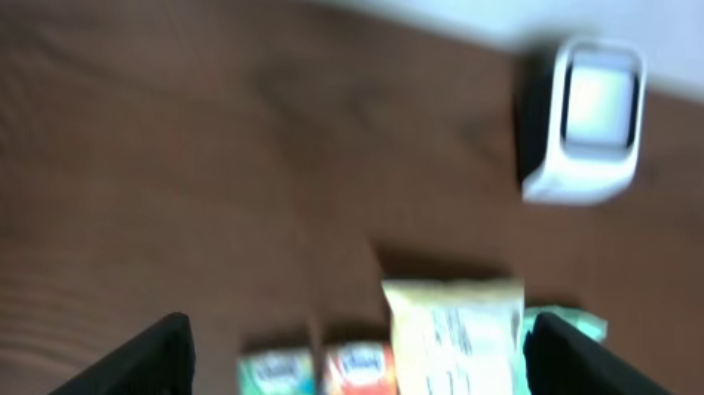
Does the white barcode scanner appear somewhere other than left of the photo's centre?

yes

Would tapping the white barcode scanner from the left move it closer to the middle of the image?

no

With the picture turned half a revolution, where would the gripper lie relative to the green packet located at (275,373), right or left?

left

